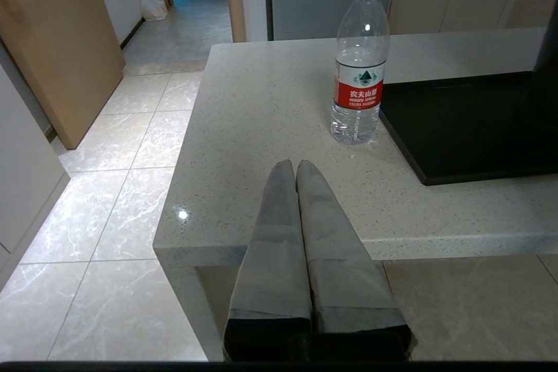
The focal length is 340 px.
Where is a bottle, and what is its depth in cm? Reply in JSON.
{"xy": [362, 36], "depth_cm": 40.1}
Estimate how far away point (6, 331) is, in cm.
126.9
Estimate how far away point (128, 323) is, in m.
1.260
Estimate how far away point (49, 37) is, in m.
1.951
